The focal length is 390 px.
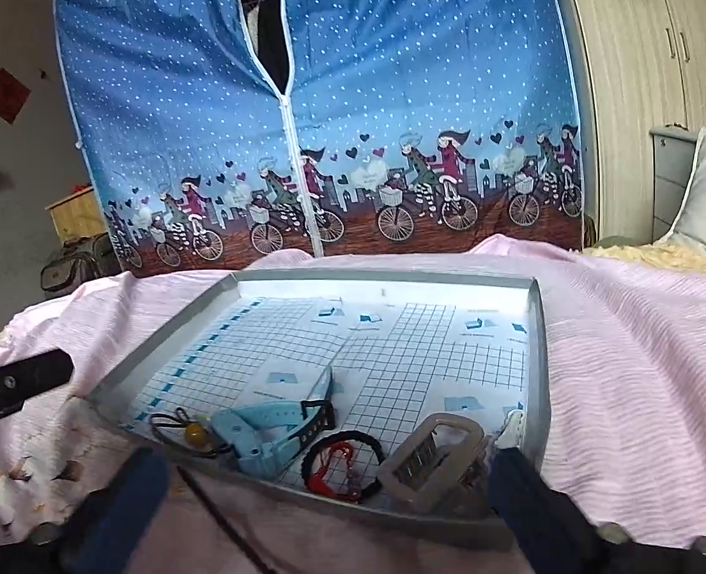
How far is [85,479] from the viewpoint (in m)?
0.227

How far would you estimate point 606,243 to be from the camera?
0.984 m

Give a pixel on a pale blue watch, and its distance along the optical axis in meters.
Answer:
(265,427), 0.228 meters

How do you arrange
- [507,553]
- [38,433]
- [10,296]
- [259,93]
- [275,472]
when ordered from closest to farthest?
1. [507,553]
2. [275,472]
3. [38,433]
4. [259,93]
5. [10,296]

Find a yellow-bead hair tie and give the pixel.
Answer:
(191, 434)

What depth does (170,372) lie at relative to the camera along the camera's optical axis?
344 millimetres

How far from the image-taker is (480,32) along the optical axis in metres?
0.780

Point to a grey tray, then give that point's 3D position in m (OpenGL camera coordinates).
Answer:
[541, 341], at (0.135, -0.035, -0.255)

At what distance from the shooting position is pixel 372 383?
288 millimetres

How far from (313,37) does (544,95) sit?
606 mm

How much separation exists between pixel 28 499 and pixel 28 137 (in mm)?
2579

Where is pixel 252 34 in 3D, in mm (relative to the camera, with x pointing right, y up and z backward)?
(-258, 704, -895)

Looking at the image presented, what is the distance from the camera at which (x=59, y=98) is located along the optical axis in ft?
6.206

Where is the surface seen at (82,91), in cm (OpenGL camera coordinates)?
(-88.3, 70.5, -97.6)

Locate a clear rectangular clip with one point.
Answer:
(431, 459)

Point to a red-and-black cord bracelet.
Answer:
(335, 459)

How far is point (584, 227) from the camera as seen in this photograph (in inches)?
39.81

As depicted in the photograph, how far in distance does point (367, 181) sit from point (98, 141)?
894 millimetres

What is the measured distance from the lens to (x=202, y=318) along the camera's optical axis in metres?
0.417

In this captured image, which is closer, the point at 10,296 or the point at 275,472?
the point at 275,472

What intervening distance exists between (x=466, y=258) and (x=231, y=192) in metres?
0.769

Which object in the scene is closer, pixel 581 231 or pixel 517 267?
pixel 517 267

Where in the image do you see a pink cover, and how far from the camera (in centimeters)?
(655, 405), 19.5 centimeters
